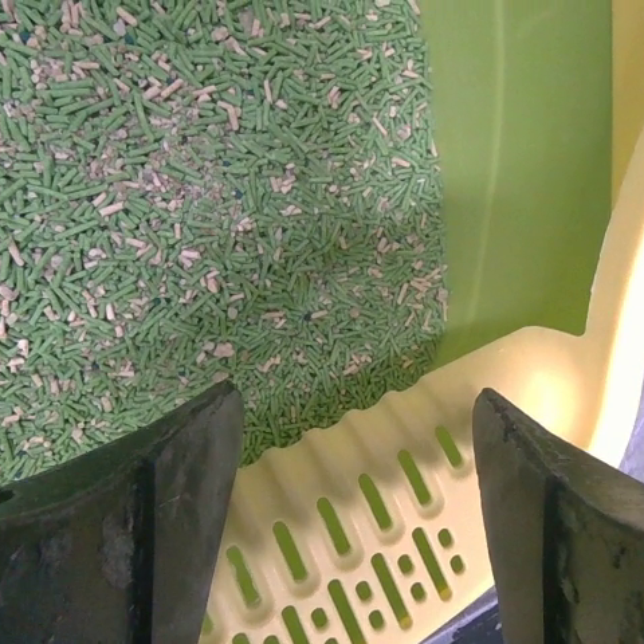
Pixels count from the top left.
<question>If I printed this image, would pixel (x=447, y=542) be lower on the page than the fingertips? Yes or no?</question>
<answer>yes</answer>
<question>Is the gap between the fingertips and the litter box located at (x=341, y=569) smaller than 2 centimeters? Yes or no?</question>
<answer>no</answer>
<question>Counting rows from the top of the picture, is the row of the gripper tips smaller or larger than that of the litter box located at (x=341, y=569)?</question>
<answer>smaller</answer>
